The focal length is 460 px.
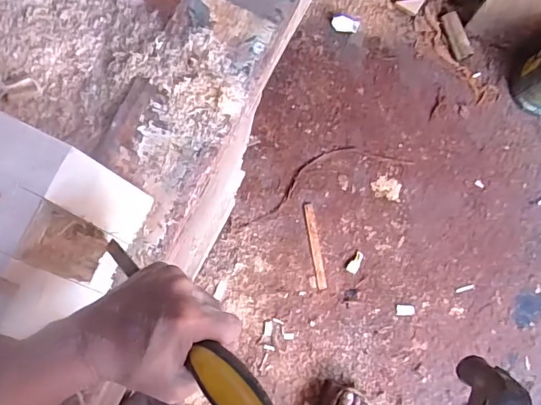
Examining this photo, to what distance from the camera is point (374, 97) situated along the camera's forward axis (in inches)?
58.53

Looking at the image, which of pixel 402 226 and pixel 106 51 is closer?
pixel 106 51

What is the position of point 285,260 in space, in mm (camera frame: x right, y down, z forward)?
(37, 171, 1314)

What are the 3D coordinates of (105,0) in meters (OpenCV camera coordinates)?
(-0.192, -0.230, 0.547)

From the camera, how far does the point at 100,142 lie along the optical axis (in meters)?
0.480

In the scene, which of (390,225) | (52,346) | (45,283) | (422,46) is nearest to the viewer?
(52,346)

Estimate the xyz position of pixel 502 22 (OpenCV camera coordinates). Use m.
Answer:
(0.682, -0.527, 1.530)

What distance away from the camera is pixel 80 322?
309mm

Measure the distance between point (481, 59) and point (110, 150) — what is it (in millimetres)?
1417

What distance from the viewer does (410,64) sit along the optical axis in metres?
1.521

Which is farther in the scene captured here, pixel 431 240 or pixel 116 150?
pixel 431 240

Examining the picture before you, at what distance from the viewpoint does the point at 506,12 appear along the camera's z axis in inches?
58.67

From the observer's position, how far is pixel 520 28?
5.017 feet

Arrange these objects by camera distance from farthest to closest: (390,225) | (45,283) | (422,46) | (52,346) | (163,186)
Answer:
(422,46), (390,225), (163,186), (45,283), (52,346)

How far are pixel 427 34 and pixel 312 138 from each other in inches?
19.70

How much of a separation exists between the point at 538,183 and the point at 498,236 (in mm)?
224

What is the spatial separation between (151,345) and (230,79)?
1.013 feet

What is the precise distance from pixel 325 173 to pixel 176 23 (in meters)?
0.923

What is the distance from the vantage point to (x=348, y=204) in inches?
54.57

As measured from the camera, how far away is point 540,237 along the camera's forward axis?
1.459 meters

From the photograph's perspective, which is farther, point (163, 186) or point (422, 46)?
point (422, 46)

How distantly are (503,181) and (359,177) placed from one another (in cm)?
44.5

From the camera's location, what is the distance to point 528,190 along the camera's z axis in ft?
4.869
